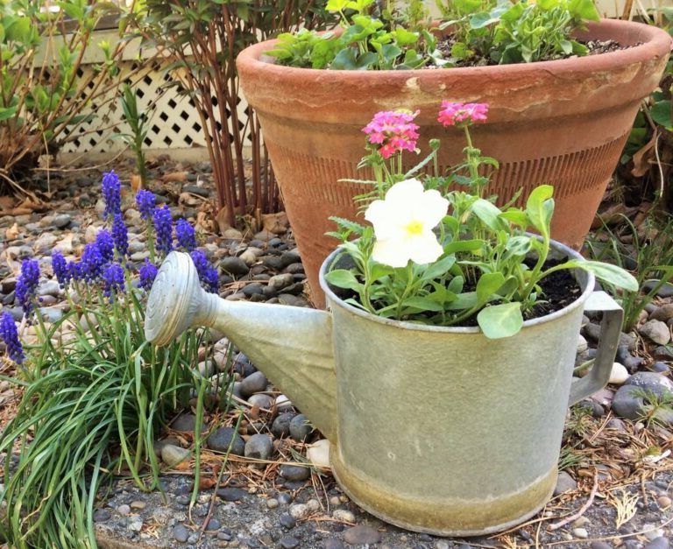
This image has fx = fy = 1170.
Judging by the image, how wide do you think the galvanized metal watering can located at (414, 397) is, in cm? Leave out the unit.

31.7

Guess the length of the terracotta flower pot located at (517, 131). Measure in cm. Leave out the unit.

34.1

Could you estimate how far the terracotta flower pot located at (517, 131) is from the camera, in cm? Leave out the unit.

98.7

